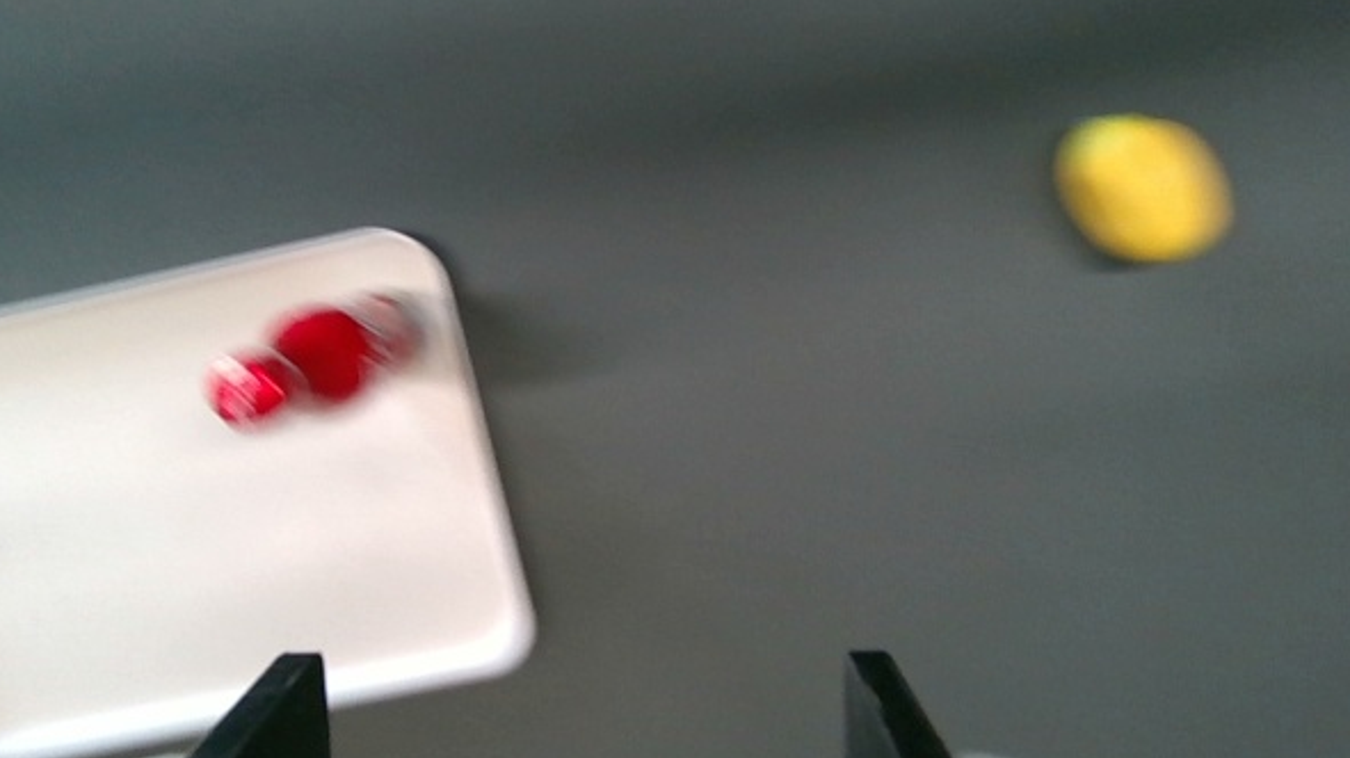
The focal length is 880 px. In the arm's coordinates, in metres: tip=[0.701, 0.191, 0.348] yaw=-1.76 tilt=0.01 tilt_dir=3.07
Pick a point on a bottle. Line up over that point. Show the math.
Bottle: at (318, 359)
Where the gripper would land: (617, 375)
Offset right in the image: about -0.125 m
Offset up in the image: about 0.028 m
Image right, in the arm's axes = (cos(yaw), sin(yaw)) = (cos(-1.76), sin(-1.76)) = (-0.188, -0.982)
Image up, in the arm's axes = (-sin(yaw), cos(yaw)) = (0.982, -0.188)
Move = offset right * image right + offset up * image up = -0.125 * (-0.188, -0.982) + 0.028 * (0.982, -0.188) = (0.051, 0.117) m
New position = tip + move = (0.701, 0.191) + (0.051, 0.117) = (0.752, 0.308) m
Distance to move = sqrt(0.051^2 + 0.117^2) = 0.128 m
Lined up before the move (within 0.02 m)? 0.128 >= 0.02, so no
